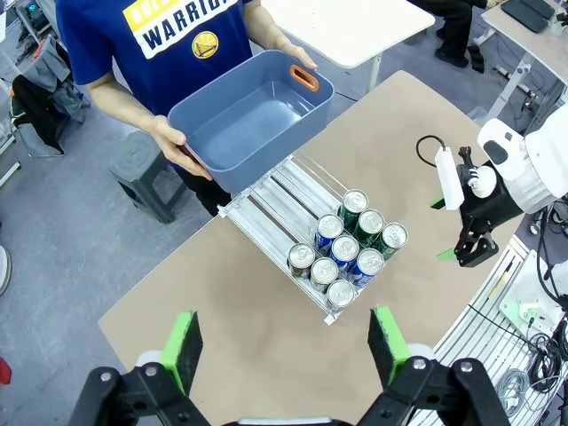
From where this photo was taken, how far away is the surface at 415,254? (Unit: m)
0.721 m from the camera.

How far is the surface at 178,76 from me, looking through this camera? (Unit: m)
Roughly 0.620 m.

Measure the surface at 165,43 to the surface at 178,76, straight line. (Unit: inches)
About 3.6 in.

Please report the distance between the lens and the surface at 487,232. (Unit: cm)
Close to 37.7 cm.

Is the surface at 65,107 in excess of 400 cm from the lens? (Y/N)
N

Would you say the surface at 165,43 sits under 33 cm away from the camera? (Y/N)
N

